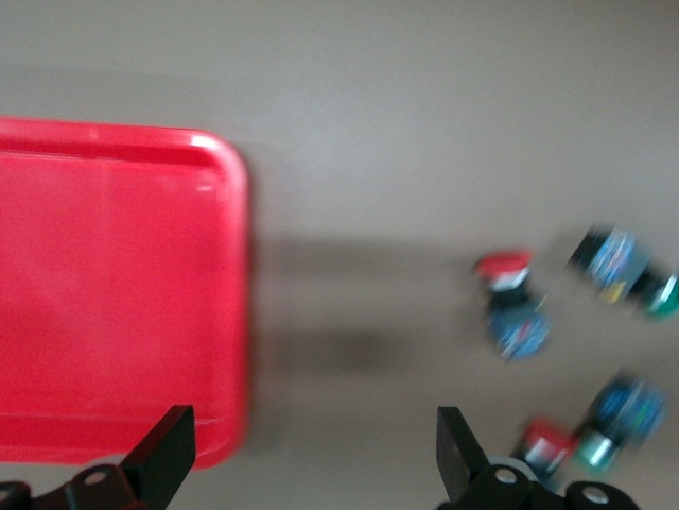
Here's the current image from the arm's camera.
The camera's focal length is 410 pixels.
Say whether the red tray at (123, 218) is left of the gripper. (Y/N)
Y
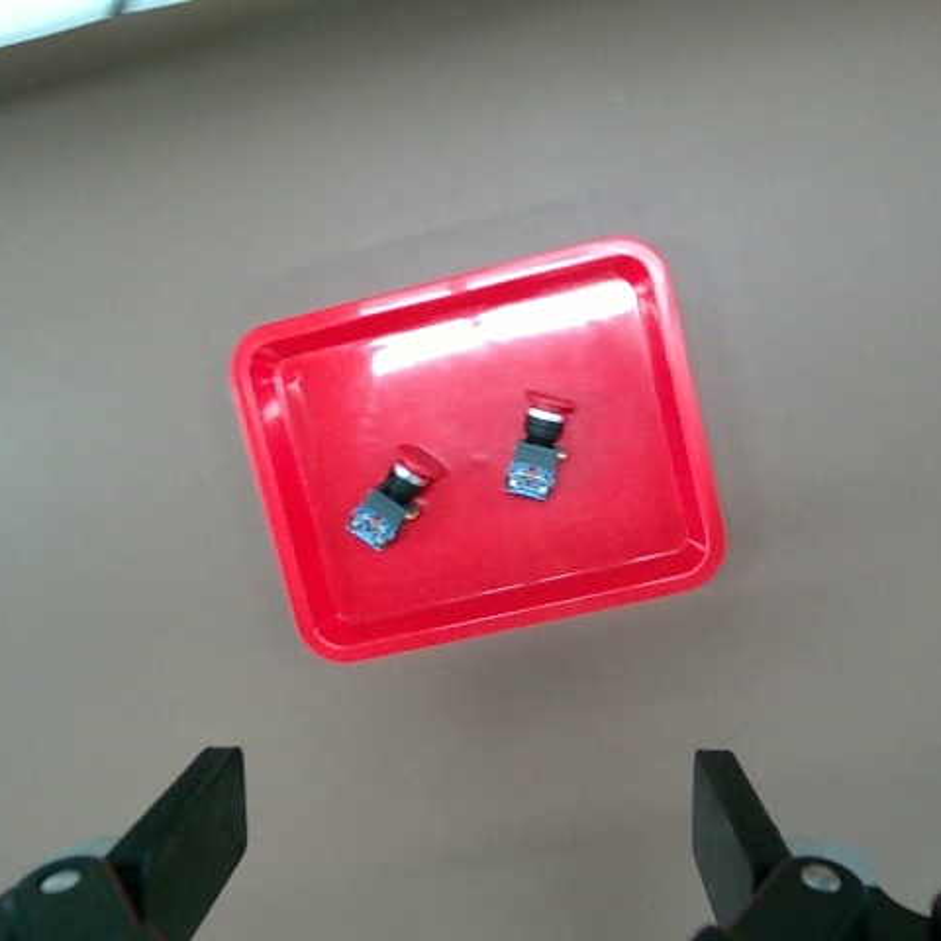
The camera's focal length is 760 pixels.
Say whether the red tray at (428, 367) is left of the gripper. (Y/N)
Y
